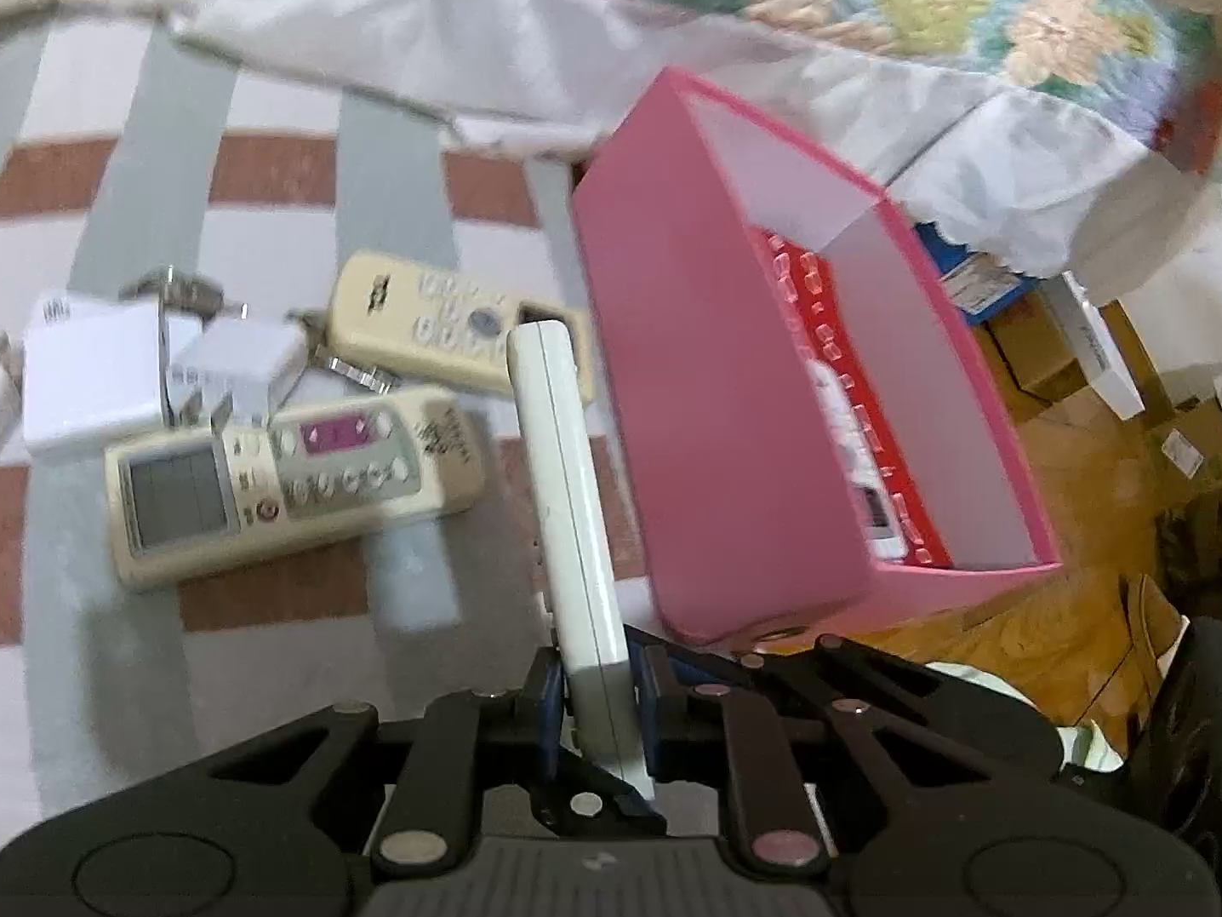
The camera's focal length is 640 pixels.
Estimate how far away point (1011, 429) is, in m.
0.314
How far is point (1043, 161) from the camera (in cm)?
40.9
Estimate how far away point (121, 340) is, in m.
0.170
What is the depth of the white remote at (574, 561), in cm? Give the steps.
Actual size ≈ 1.6 cm
Endpoints: (543, 567), (610, 556)
Size in pixels = √((610 − 543)² + (567 − 556)²) = 68 px
Depth = focal length × actual size / size in pixels = 640 × 1.6 / 68 = 15.1 cm
